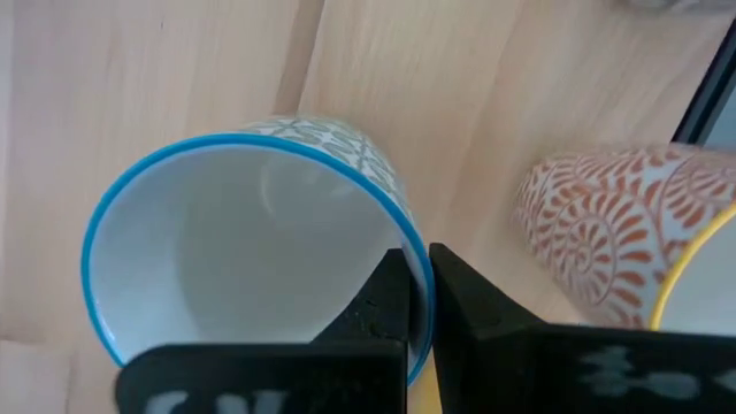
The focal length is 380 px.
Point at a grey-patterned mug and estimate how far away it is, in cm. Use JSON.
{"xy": [246, 225], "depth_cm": 14.7}
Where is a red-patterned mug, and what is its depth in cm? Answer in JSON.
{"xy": [625, 213], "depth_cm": 13.3}
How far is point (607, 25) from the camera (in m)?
0.187
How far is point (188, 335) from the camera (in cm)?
11.2
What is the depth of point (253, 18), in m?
0.204
